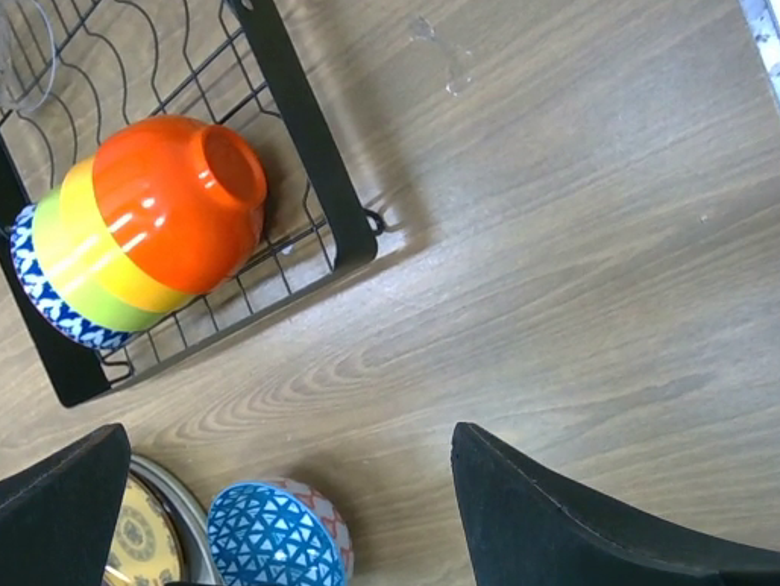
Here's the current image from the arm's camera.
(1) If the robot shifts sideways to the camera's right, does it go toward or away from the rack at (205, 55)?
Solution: away from
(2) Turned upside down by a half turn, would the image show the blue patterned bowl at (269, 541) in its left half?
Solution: no
